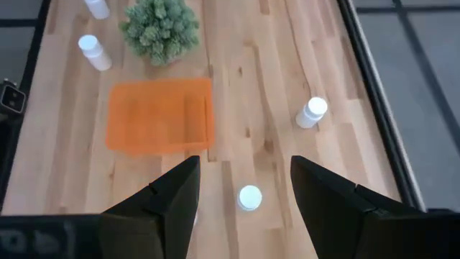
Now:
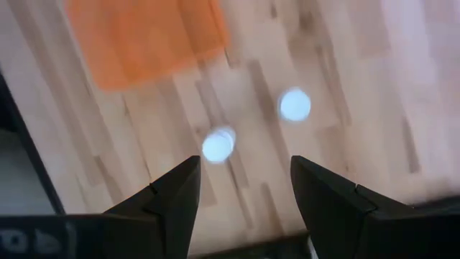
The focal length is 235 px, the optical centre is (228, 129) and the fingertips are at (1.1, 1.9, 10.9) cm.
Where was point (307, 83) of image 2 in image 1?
[263, 187]
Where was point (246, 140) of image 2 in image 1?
[205, 222]
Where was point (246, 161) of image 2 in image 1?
[200, 244]
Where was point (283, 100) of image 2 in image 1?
[242, 190]
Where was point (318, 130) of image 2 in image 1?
[266, 229]
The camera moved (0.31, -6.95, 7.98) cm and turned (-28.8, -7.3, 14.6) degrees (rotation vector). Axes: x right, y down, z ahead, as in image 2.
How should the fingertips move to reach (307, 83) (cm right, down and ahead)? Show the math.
In image 1: (263, 187)
Lens distortion: small
Without the rotation = (263, 187) rotated by (28.8, 7.3, -14.6) degrees = (294, 52)
Parallax in y = 52 − 83 = -31 px
Pixels from centre = 52 − 129 = -77 px
Depth = (focal length × move down − pixels from centre × move ahead) ÷ parallax = (235 × (-6.95) − (-77) × 7.98) ÷ (-31) = (-1633.25 − (-614.46)) ÷ (-31) = -1018.79 ÷ (-31) = 32.9 cm
Right of the camera ≈ 11.2 cm
Down from the camera ≈ -6.5 cm
Offset = (right, down, depth) − fingertips = (11.2, -6.5, 32.9) − (1.1, 1.9, 10.9) = (10.1, -8.4, 22.0) cm
Would the fingertips close on that exact spot? no
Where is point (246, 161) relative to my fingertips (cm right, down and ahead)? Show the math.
In image 1: (200, 244)
Lens distortion: small
Without the rotation = (200, 244) rotated by (28.8, 7.3, -14.6) degrees = (244, 118)
Parallax in y = 118 − 161 = -43 px
Pixels from centre = 118 − 129 = -11 px
Depth = (focal length × move down − pixels from centre × move ahead) ÷ parallax = (235 × (-6.95) − (-11) × 7.98) ÷ (-43) = (-1633.25 − (-87.78)) ÷ (-43) = -1545.47 ÷ (-43) = 35.9 cm
Right of the camera = (x − centre x) × depth ÷ focal length = (246 − 228) × 35.9 ÷ 235 = 2.7 cm
Down from the camera = (y − centre y) × depth ÷ focal length = (161 − 129) × 35.9 ÷ 235 = 4.9 cm
Offset = (right, down, depth) − fingertips = (2.7, 4.9, 35.9) − (1.1, 1.9, 10.9) = (1.6, 3.0, 25.0) cm
Would the fingertips close on that exact spot? no
